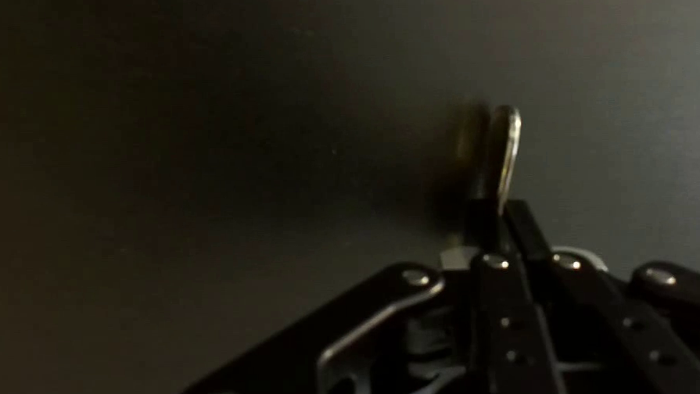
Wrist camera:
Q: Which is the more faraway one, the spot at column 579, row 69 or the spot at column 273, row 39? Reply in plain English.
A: Seen from the camera, of the spot at column 579, row 69 and the spot at column 273, row 39 the further one is the spot at column 579, row 69.
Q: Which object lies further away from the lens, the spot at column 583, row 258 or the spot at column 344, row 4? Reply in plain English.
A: Of the pair the spot at column 583, row 258 and the spot at column 344, row 4, the one farther out is the spot at column 344, row 4.
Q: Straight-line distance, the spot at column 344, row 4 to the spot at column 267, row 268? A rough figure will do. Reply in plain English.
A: The spot at column 344, row 4 and the spot at column 267, row 268 sit about 78 mm from each other.
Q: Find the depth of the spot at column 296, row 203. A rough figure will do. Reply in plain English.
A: From where the picture was taken, the spot at column 296, row 203 is about 168 mm away.
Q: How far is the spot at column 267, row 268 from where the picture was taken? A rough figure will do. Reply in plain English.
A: The photo places the spot at column 267, row 268 at a depth of 172 mm.
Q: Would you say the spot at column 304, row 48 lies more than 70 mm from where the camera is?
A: Yep
